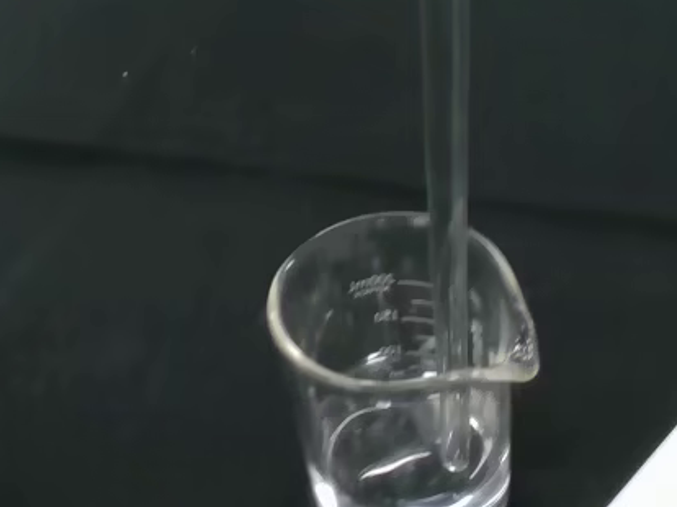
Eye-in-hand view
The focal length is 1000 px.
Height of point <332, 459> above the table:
5.1 centimetres
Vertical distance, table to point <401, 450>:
6.3 centimetres
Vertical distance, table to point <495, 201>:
0.0 centimetres
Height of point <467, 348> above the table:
5.7 centimetres
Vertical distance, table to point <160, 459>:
0.0 centimetres
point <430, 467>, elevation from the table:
5.5 centimetres
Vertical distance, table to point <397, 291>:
7.2 centimetres
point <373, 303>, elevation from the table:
6.8 centimetres
